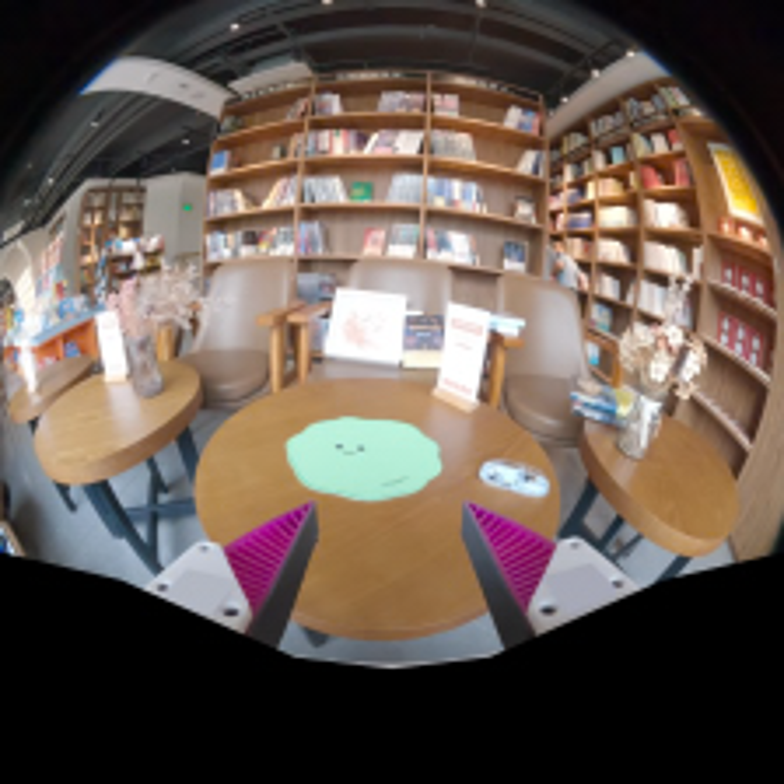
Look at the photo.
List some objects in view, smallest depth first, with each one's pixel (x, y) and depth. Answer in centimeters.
- round wooden side table: [386, 568]; 30.5 cm
- green placemat: [344, 456]; 48.8 cm
- glass vase: [141, 358]; 54.7 cm
- white sign stand: [460, 376]; 68.0 cm
- brown leather chair: [537, 386]; 109.7 cm
- brown leather chair: [425, 288]; 125.2 cm
- brown leather chair: [239, 348]; 125.9 cm
- stack of books: [442, 141]; 151.8 cm
- stack of books: [449, 194]; 174.3 cm
- stack of books: [316, 187]; 174.3 cm
- stack of books: [404, 187]; 174.4 cm
- stack of books: [449, 246]; 191.4 cm
- stack of books: [313, 239]; 197.2 cm

